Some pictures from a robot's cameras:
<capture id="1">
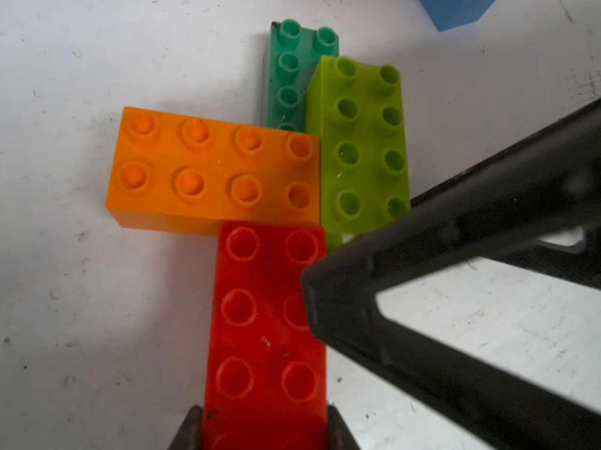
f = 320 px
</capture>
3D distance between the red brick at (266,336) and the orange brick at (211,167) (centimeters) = 5
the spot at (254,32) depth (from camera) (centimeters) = 16
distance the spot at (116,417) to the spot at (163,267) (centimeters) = 5
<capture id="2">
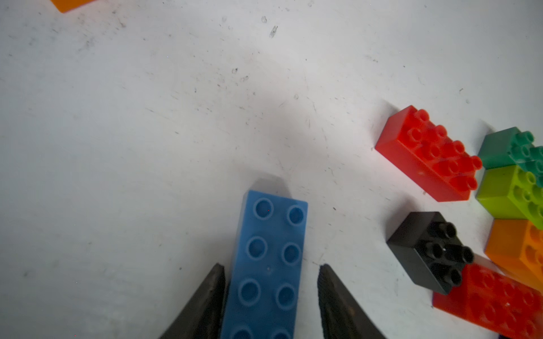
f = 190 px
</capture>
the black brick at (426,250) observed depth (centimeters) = 10
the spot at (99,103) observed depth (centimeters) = 10
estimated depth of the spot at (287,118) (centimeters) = 13
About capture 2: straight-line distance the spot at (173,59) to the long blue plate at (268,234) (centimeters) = 11
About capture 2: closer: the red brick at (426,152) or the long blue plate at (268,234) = long blue plate
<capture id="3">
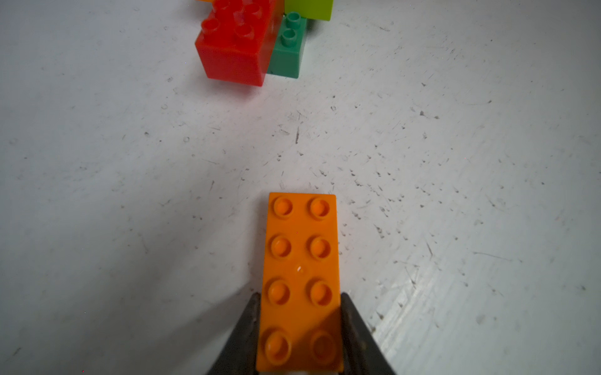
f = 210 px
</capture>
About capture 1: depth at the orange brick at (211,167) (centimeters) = 10
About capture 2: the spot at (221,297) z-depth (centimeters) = 9
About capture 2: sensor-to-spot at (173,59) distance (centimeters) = 12
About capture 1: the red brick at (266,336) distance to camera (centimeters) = 8
